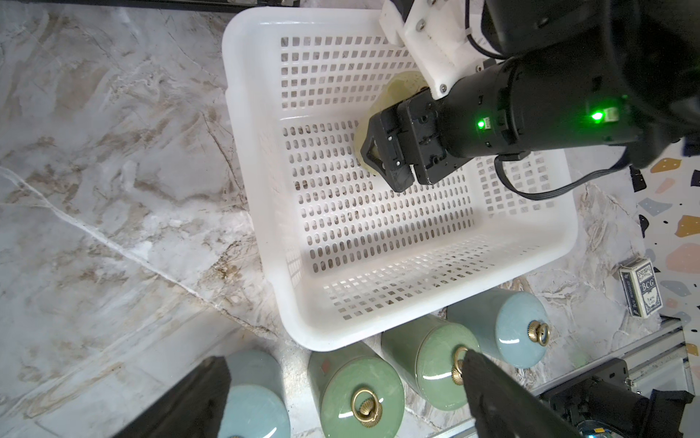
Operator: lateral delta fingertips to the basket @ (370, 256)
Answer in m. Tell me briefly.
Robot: It comes to 0.031 metres right.
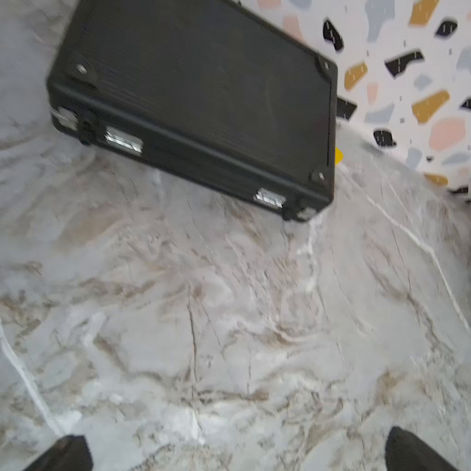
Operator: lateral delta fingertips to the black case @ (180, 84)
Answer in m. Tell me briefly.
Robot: It comes to 0.057 metres left.
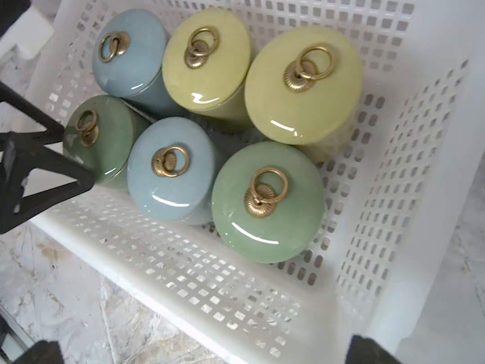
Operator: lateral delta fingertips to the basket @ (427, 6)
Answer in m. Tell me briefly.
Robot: It comes to 0.144 metres right.
